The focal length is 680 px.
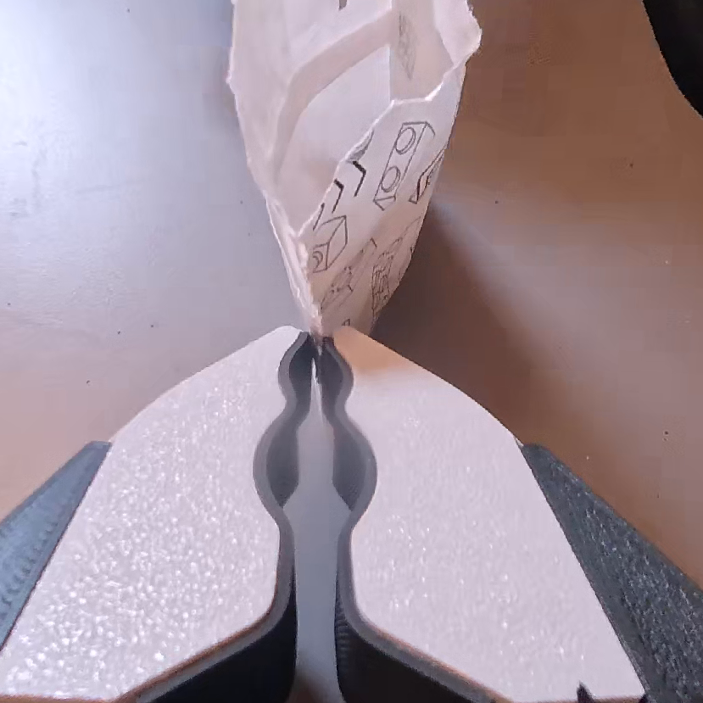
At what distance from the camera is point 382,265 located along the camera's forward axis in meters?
0.138

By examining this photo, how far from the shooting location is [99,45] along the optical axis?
0.749 ft

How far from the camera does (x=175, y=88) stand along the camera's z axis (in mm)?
222

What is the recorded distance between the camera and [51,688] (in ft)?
0.202

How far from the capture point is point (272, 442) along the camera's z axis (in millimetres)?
96

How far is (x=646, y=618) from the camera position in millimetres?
72
